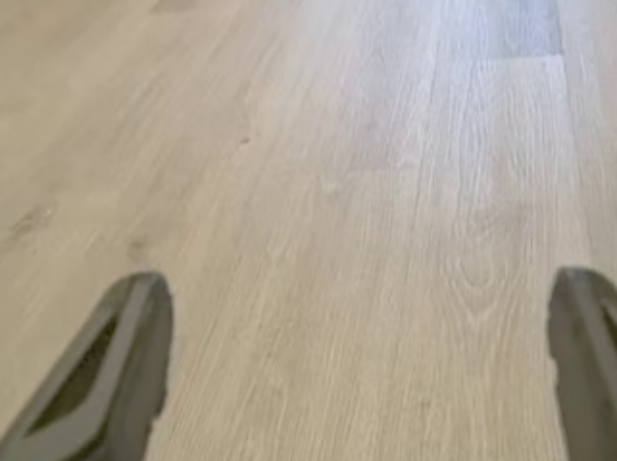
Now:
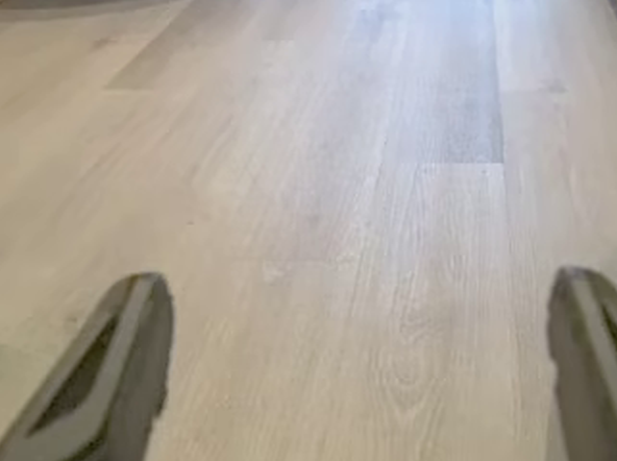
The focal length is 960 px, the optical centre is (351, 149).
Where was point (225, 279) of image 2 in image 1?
[284, 195]
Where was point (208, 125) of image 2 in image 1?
[257, 40]
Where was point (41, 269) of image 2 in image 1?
[103, 196]
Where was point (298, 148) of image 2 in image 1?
[350, 55]
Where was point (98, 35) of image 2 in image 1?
out of view
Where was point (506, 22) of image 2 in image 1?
out of view
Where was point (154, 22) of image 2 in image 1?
out of view
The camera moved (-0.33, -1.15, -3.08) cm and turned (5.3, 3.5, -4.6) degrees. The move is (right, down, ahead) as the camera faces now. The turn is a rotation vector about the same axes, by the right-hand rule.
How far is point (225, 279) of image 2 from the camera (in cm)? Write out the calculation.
Match in image 1: (284, 195)
Lens distortion: small
With the camera's turn undone = (284, 195) rotated by (-5.3, -3.5, 4.6) degrees = (217, 277)
Disparity in x = 217 - 225 = -8 px, too small to triangulate
Estimated depth: about 116.5 cm
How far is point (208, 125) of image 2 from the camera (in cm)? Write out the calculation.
Match in image 1: (257, 40)
Lens distortion: small
With the camera's turn undone = (257, 40) rotated by (-5.3, -3.5, 4.6) degrees = (204, 119)
Disparity in y = 119 - 125 = -6 px, too small to triangulate
Estimated depth: about 161.4 cm
